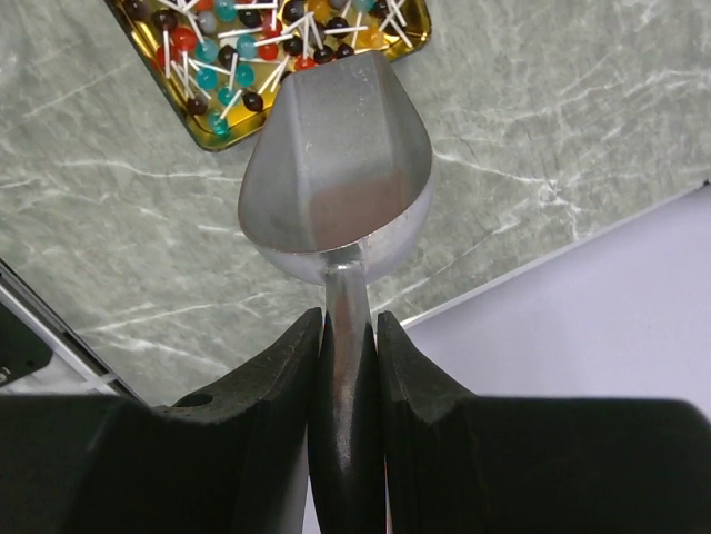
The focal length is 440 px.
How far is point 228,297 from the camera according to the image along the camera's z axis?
1.298 feet

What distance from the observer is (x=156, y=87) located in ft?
0.975

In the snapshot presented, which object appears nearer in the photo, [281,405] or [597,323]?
[281,405]

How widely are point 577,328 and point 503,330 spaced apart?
0.074 meters

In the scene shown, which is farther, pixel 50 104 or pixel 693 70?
pixel 693 70

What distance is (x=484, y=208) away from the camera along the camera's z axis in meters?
0.428

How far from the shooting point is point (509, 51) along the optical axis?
1.167 ft

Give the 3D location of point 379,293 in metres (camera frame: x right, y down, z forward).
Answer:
(0.016, 0.028, 0.443)

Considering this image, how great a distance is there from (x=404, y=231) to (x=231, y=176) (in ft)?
0.749

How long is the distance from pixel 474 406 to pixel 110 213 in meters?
0.362

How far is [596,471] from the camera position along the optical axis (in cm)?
3.0

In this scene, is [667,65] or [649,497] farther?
[667,65]

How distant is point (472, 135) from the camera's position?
1.261 feet

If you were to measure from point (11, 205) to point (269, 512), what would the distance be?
341 mm

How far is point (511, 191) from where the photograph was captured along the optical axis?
0.427 m

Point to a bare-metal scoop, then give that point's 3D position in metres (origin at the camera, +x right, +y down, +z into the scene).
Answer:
[334, 167], at (-0.011, -0.037, 0.167)

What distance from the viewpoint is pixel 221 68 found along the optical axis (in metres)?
0.292

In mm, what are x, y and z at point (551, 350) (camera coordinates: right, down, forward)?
(191, 87, 442)
